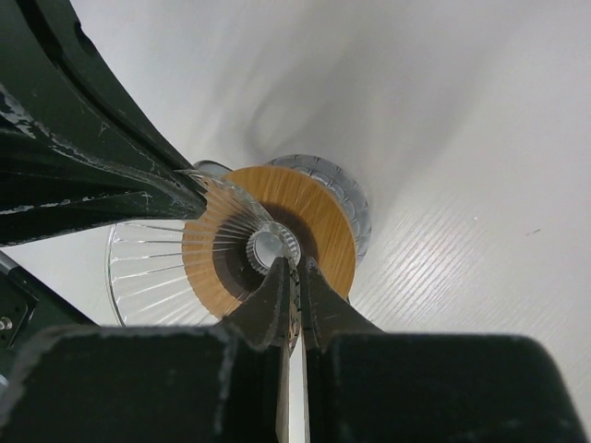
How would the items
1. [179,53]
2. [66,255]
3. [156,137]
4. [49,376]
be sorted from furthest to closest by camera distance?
1. [66,255]
2. [179,53]
3. [156,137]
4. [49,376]

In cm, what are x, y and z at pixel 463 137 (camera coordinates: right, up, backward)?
(12.1, 6.4, -26.6)

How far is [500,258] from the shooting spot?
0.904 feet

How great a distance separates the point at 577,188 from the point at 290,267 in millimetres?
243

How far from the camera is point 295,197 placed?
0.640 ft

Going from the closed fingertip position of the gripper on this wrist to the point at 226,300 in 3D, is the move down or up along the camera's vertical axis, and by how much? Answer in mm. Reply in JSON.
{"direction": "down", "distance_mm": 26}

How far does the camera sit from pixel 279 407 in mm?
63

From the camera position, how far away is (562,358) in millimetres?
279

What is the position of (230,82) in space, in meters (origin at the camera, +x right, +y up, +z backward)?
(-0.057, 0.115, -0.293)

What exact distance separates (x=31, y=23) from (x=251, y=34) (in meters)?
0.227

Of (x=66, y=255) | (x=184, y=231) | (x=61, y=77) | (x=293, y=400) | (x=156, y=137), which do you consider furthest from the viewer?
(x=66, y=255)

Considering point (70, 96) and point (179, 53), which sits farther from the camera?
point (179, 53)

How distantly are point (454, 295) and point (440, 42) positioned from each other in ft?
0.629

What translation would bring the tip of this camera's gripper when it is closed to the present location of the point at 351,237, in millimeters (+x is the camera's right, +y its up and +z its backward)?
(29, 9, -44)

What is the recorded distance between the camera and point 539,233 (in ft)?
0.875

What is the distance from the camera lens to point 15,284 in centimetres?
36.9

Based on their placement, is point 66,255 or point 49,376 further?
point 66,255

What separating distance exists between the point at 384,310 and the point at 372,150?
0.431 ft

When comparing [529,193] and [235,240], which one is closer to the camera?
[235,240]

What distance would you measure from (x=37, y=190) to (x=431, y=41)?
261 millimetres

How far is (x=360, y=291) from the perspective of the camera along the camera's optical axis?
302 millimetres

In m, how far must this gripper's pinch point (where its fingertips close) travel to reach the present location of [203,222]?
0.065

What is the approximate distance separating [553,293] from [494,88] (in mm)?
160

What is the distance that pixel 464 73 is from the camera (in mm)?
259

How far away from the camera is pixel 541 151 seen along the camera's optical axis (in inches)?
10.13

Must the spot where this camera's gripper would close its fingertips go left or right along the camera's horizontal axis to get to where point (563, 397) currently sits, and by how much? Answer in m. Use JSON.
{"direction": "right", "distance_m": 0.024}

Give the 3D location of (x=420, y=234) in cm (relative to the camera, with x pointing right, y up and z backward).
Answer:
(9.5, -0.9, -28.4)
